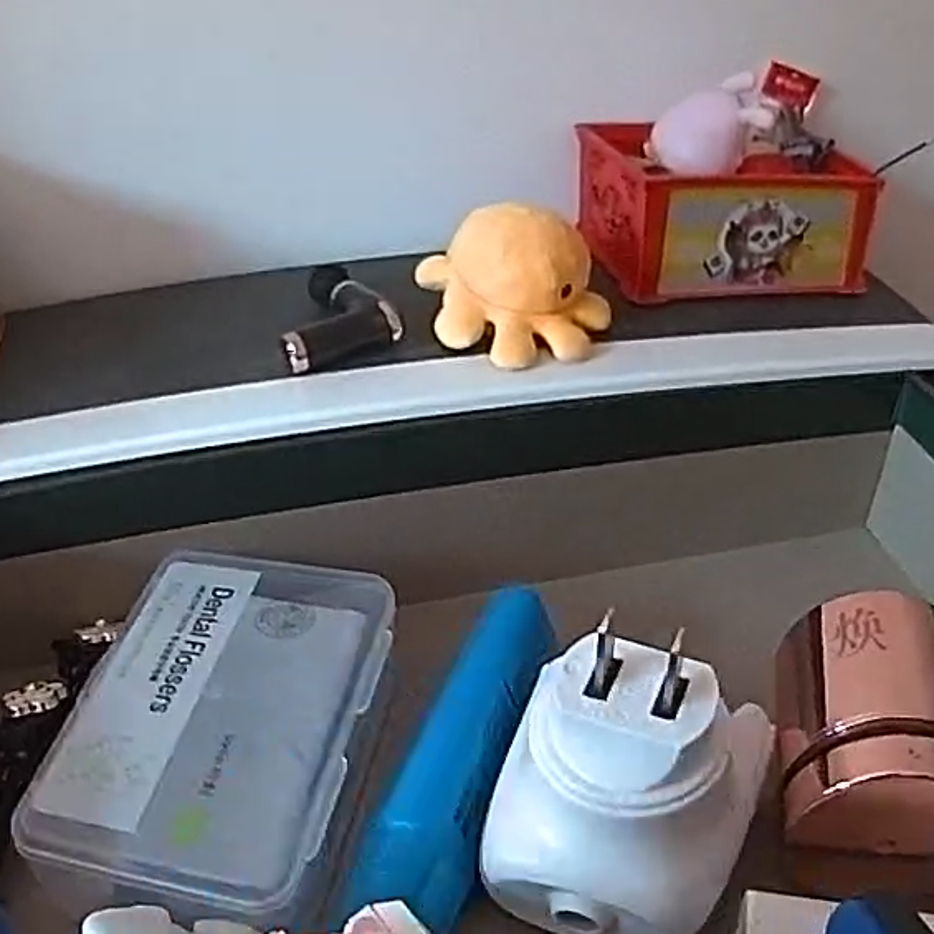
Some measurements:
Prompt: If the items were numbered upward starting from the bottom of the picture, which of the rose-gold metal cup at pixel column 872, row 728 or the orange plush octopus at pixel column 516, row 281 gets the larger number?
Response: the orange plush octopus

Prompt: If the items were numbered upward starting from the bottom of the picture, which of the orange plush octopus at pixel column 516, row 281 or the rose-gold metal cup at pixel column 872, row 728 gets the smaller number?
Response: the rose-gold metal cup

